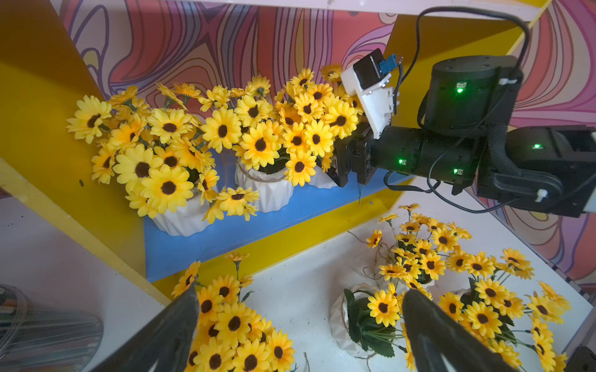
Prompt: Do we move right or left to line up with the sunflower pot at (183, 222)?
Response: Left.

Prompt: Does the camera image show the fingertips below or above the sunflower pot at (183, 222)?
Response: Below.

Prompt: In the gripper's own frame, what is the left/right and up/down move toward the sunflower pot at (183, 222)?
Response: Left 14.7 cm and down 7.3 cm.

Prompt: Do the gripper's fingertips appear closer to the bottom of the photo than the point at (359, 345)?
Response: No.

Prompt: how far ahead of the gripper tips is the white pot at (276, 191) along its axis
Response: 19.9 cm.

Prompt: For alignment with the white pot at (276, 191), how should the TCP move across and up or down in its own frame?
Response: Left 3.2 cm and down 5.7 cm.

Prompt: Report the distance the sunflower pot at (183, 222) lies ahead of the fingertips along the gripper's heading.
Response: 15.2 cm.

